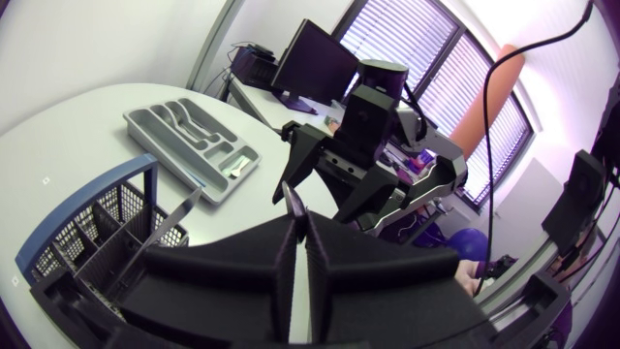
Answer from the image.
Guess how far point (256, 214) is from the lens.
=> 52.4 cm
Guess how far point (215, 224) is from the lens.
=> 43.2 cm
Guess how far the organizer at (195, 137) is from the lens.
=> 62.4 cm
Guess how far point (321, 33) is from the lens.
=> 116.6 cm
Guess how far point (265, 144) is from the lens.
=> 84.3 cm
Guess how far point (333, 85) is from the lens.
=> 154.7 cm
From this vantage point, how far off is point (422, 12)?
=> 183.8 cm
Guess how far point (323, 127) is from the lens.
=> 148.8 cm
